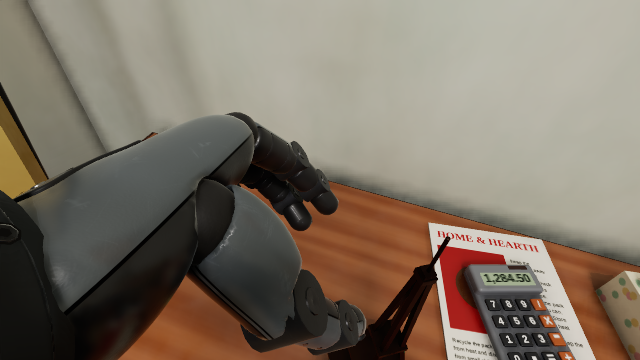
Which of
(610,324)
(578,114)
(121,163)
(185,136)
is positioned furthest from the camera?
(610,324)

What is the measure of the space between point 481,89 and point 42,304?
55.2cm

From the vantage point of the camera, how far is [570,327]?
1.593 feet

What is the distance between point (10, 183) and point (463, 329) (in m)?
0.591

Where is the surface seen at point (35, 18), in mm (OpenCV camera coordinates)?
(-612, -347, 671)

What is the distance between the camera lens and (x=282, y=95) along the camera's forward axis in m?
0.608

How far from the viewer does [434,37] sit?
0.459 m

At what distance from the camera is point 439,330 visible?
473 millimetres

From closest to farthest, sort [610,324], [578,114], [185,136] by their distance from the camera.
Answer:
[185,136] → [578,114] → [610,324]

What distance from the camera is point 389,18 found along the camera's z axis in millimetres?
461

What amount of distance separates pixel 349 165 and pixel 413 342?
1.155ft

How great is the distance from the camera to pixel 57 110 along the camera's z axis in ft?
2.509

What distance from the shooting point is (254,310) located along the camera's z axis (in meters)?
0.092

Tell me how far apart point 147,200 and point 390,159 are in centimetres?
59.1

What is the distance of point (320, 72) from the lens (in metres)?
0.551

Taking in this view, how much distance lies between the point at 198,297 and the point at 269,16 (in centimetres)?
46.4

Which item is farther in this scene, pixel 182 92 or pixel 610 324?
pixel 182 92

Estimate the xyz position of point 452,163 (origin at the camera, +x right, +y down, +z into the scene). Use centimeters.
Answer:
(25.0, -3.1, 59.0)

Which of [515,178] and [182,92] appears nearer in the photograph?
[515,178]

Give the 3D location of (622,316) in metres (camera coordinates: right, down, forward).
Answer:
(0.469, 0.212, 0.484)

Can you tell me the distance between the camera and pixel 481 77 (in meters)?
0.475

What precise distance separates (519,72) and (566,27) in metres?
0.071
